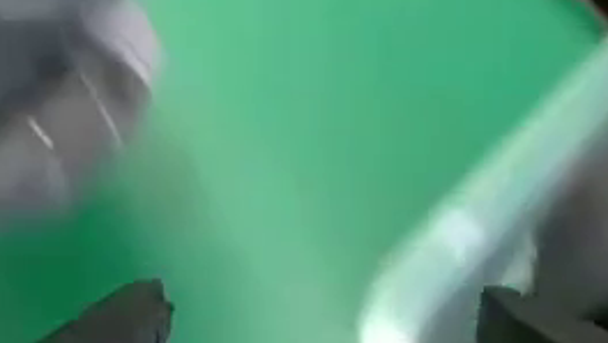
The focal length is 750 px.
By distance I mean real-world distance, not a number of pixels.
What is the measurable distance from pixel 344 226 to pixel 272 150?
2.06 inches

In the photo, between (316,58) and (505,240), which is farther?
(316,58)

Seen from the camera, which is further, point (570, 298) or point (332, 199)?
point (332, 199)

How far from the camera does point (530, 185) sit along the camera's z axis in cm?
19.1

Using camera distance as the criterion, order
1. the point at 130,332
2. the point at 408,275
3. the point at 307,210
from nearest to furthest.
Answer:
the point at 130,332 < the point at 408,275 < the point at 307,210

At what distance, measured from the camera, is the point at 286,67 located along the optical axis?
0.39 m

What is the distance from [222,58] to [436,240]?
23.9 centimetres

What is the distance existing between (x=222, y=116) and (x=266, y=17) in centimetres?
6.8

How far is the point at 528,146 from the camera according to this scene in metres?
0.20

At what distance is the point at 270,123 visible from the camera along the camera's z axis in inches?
14.69

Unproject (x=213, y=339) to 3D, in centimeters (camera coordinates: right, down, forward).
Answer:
(-3.9, 7.2, 31.6)

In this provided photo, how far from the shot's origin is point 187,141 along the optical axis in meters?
0.37

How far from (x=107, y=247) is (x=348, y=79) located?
5.87 inches

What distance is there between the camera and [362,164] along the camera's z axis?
0.36 m

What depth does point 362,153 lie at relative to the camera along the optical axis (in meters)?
0.37

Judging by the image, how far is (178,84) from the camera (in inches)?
15.06

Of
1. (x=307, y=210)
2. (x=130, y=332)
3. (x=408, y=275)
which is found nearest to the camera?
(x=130, y=332)

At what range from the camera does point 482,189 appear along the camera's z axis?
0.616 feet

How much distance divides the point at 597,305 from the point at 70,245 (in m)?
0.23

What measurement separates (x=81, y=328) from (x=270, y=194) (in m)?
0.27

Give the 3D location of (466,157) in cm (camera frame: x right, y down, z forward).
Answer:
(7.7, -0.7, 36.8)

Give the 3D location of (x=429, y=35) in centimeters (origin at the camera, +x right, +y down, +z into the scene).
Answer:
(6.6, -7.2, 40.7)

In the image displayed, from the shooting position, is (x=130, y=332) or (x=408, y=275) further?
(x=408, y=275)
